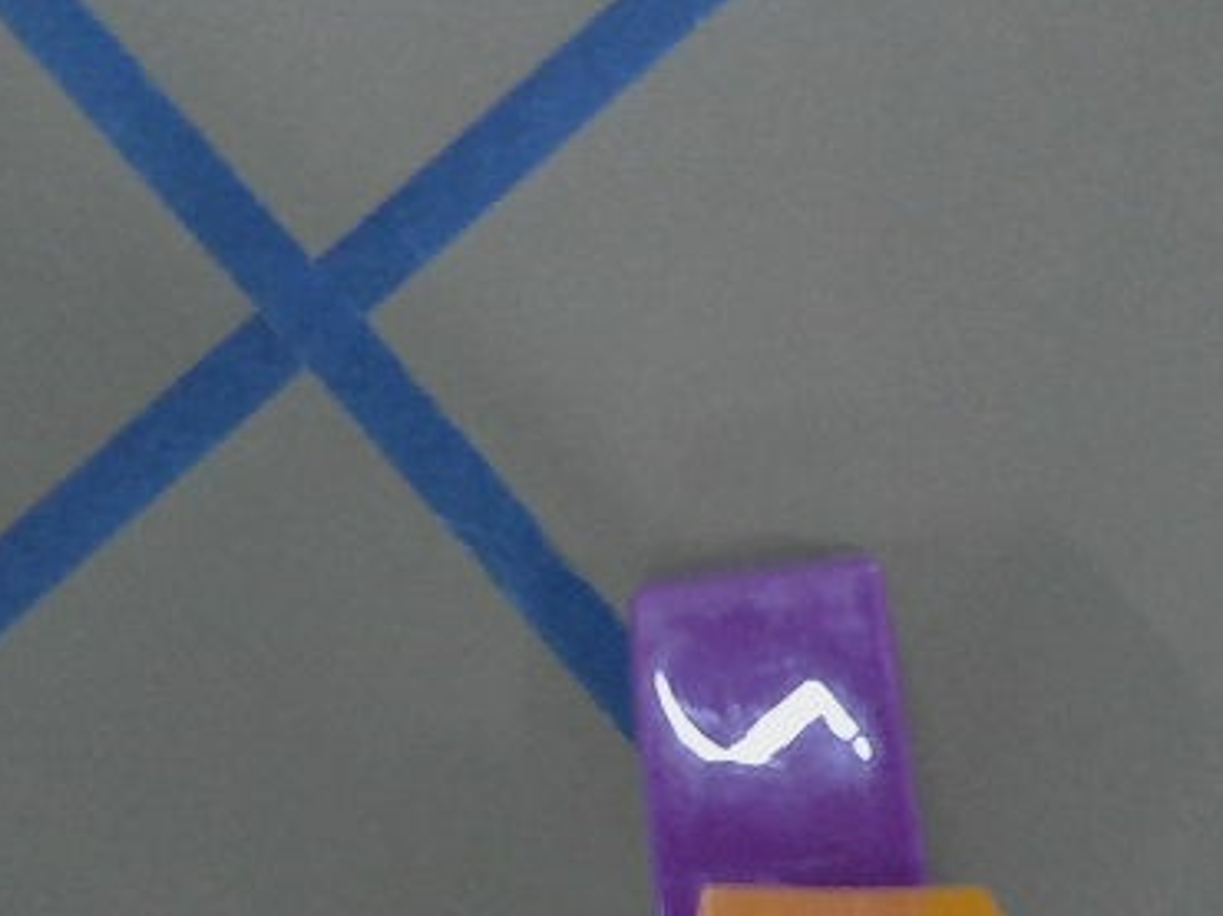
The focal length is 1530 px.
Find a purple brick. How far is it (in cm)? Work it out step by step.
Location: (768, 696)
Opposite edges: (652, 836), (914, 806)
Size in the image = √((914 - 652)² + (836 - 806)²) = 264 px
Real size ≈ 3.2 cm
Distance = focal length × real size / size in the image = 1530 × 3.2 / 264 = 18.5 cm
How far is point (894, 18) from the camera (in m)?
0.201
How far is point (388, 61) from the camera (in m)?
0.203
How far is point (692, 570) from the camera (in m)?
0.203
